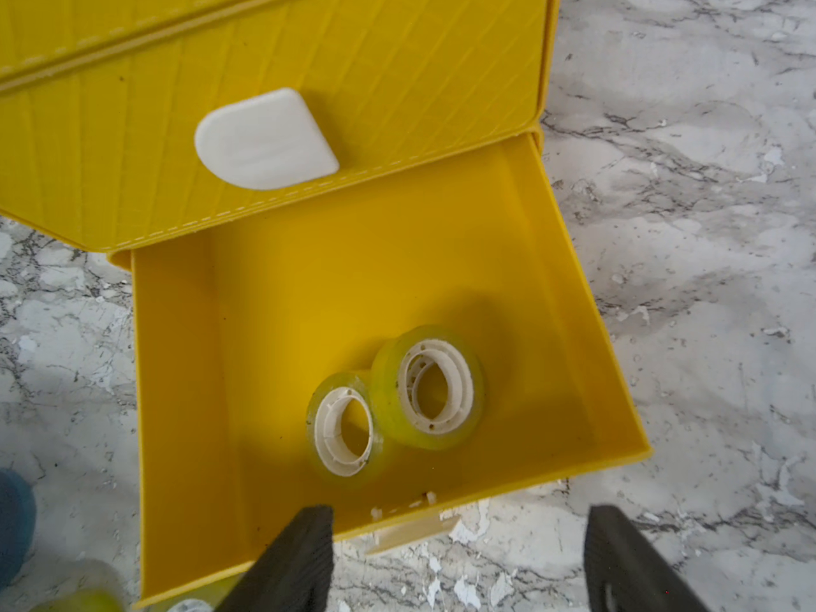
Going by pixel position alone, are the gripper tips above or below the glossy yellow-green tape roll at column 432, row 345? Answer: Below.
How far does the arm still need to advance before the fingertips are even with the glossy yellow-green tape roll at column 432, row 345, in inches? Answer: 3.6 inches.
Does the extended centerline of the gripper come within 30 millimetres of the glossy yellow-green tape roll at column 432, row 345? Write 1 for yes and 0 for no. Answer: 1
